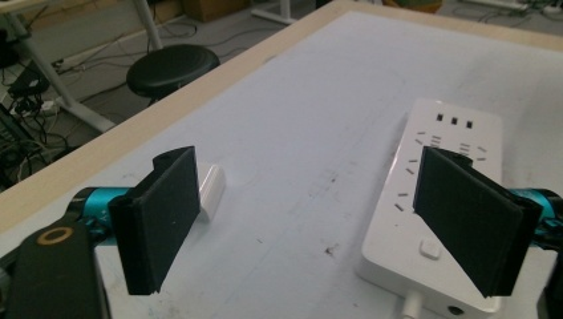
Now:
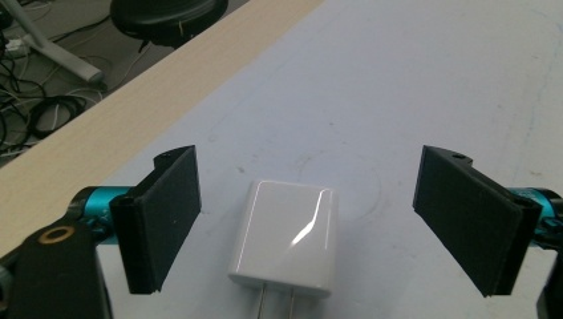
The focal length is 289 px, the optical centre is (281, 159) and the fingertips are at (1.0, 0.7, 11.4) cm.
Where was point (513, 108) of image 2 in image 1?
[354, 129]
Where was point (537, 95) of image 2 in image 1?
[372, 121]
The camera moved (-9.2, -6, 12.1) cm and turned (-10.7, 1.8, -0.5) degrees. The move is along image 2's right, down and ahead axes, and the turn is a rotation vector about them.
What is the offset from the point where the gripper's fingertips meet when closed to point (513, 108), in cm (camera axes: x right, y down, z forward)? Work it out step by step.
In image 1: (354, 129)
Lens distortion: small
With the camera's turn undone = (354, 129) rotated by (10.7, -1.8, 0.5) degrees = (347, 74)
Shift in x = 347 - 513 = -166 px
Pixels from centre = 347 - 281 = 66 px
Depth = (focal length * move right - pixels from centre * move ahead) / shift = (289 * (-9.2) - 66 * 12.1) / (-166) = (-2658.8 - 798.6) / (-166) = -3457.4 / (-166) = 20.8 cm
Right of the camera = (x - centre x) * depth / focal length = (513 - 281) * 20.8 / 289 = 16.7 cm
Down from the camera = (y - centre y) * depth / focal length = (108 - 159) * 20.8 / 289 = -3.7 cm
From the fingertips = (right, down, depth) - fingertips = (16.7, -3.7, 20.8) - (1.0, 0.7, 11.4) = (15.7, -4.4, 9.4) cm
Is that point where the fingertips would close? no
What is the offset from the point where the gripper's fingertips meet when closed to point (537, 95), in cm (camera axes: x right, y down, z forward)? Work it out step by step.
In image 1: (372, 121)
Lens distortion: small
With the camera's turn undone = (372, 121) rotated by (10.7, -1.8, 0.5) degrees = (366, 65)
Shift in x = 366 - 537 = -171 px
Pixels from centre = 366 - 281 = 85 px
Depth = (focal length * move right - pixels from centre * move ahead) / shift = (289 * (-9.2) - 85 * 12.1) / (-171) = (-2658.8 - 1028.5) / (-171) = -3687.3 / (-171) = 21.6 cm
Right of the camera ~ 19.3 cm
Down from the camera ~ -4.9 cm
From the fingertips = (right, down, depth) - fingertips = (19.3, -4.9, 21.6) - (1.0, 0.7, 11.4) = (18.3, -5.6, 10.2) cm
Is that point where the fingertips would close? no
